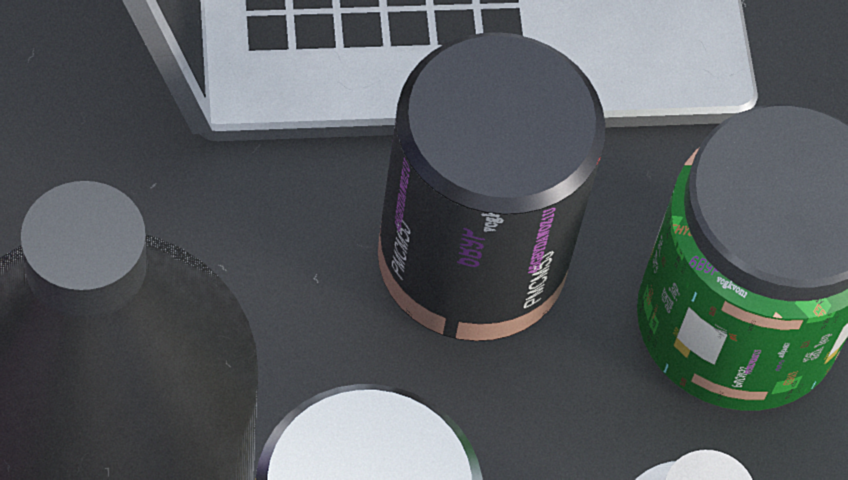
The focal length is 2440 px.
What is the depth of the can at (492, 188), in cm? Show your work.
True size ≈ 7.2 cm
Edges: (389, 162), (584, 211)
Size in the image = √((584 - 389)² + (211 - 162)²) = 201 px
Depth = focal length × true size / size in the image = 2440 × 7.2 / 201 = 87.4 cm
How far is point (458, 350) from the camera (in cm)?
93.2
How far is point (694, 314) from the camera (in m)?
0.88
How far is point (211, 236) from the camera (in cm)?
94.6
